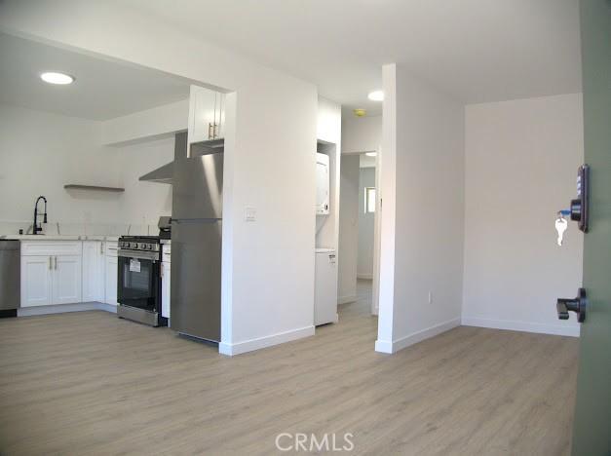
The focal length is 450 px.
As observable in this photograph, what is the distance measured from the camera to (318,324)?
191 inches

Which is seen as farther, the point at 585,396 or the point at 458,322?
the point at 458,322

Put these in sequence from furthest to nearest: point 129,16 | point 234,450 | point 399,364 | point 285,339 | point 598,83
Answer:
point 285,339, point 399,364, point 129,16, point 234,450, point 598,83

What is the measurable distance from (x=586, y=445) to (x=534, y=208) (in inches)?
175

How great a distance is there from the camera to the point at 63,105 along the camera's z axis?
548 centimetres

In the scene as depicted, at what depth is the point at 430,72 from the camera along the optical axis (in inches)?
162

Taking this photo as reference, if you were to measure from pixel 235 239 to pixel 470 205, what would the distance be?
2881mm

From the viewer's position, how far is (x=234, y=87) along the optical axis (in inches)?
146

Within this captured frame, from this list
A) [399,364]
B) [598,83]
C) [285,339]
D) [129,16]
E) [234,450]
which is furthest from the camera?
[285,339]

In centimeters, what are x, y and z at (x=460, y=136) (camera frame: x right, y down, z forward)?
(174, -102, 510)

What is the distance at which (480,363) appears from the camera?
359cm

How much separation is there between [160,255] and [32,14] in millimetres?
2557

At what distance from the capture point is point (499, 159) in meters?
5.02

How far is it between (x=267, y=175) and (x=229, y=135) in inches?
19.3

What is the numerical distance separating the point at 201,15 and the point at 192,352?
2581mm

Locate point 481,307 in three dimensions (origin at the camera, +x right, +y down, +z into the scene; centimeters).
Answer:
(197, 89, 508)

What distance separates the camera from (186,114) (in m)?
5.10

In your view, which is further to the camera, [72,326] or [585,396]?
[72,326]

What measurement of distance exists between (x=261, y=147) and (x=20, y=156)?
3.60 meters

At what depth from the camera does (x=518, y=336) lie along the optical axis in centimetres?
457

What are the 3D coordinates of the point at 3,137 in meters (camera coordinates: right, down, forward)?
(-3.66, -1.09, 5.51)

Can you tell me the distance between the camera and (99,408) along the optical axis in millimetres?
2568

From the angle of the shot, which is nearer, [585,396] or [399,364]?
[585,396]
